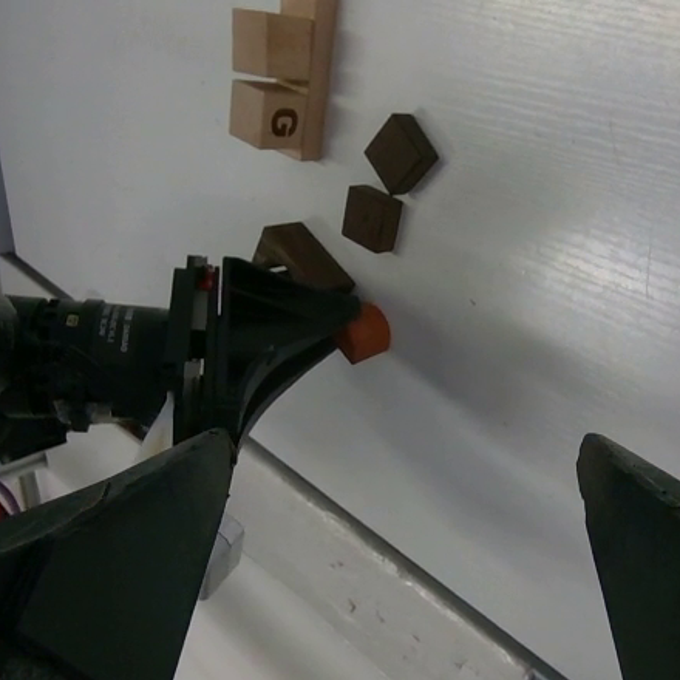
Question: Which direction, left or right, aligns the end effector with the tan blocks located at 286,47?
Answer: left

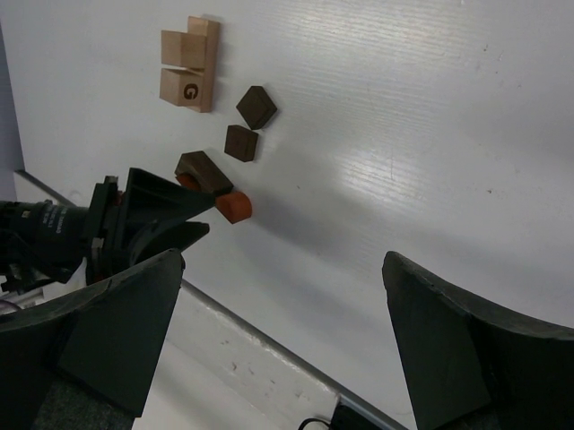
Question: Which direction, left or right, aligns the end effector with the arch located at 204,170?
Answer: left

